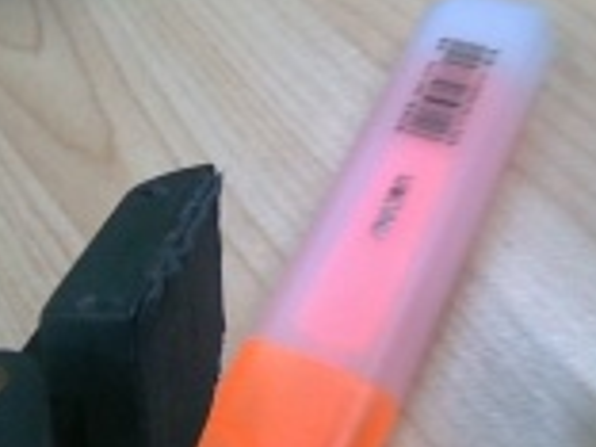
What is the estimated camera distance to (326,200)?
0.461 ft

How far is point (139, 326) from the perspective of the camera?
0.071m

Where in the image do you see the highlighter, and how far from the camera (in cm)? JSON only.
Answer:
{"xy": [391, 296], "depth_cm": 12.6}

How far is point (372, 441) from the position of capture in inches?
4.71

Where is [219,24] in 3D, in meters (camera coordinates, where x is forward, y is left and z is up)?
(0.180, 0.017, 0.043)

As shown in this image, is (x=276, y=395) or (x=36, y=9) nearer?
(x=276, y=395)

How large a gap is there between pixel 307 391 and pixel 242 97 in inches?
2.70

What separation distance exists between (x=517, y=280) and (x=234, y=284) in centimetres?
4.7

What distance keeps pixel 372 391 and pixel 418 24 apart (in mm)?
83

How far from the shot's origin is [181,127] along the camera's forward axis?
6.52 inches

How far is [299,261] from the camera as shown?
134 mm

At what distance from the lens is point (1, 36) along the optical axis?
0.191m

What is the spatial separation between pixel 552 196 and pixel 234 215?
0.056 m

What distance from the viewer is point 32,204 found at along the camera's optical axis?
0.531ft

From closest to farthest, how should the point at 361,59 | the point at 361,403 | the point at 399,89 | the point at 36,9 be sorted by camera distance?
the point at 361,403
the point at 399,89
the point at 361,59
the point at 36,9

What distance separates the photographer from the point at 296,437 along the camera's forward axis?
0.118m

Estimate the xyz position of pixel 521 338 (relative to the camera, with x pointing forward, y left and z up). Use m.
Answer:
(0.129, -0.035, -0.018)

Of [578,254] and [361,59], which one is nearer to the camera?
[578,254]
